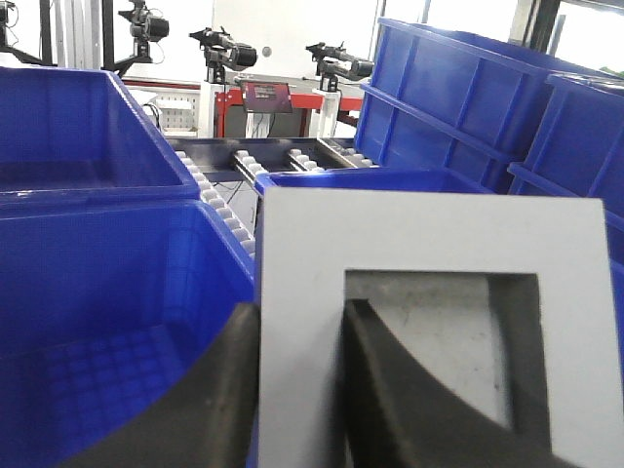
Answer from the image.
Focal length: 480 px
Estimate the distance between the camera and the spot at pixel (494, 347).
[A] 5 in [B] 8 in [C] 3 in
A
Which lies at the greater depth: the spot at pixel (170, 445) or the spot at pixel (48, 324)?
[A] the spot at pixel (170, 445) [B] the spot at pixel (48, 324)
B
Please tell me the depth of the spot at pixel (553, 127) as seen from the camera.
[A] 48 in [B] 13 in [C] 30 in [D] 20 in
C
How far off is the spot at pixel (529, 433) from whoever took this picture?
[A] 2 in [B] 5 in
B
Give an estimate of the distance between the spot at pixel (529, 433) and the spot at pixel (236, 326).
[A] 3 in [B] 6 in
A
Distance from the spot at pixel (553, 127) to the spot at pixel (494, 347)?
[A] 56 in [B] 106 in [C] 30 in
C
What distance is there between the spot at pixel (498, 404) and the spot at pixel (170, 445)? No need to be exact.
4 in
